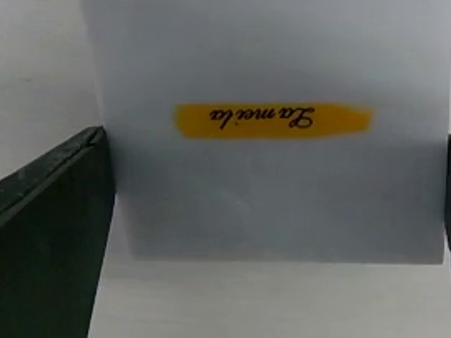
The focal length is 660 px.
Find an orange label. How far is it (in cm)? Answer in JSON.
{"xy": [210, 122], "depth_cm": 13.4}
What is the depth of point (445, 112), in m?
0.132
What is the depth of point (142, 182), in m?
0.141
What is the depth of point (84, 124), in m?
0.234
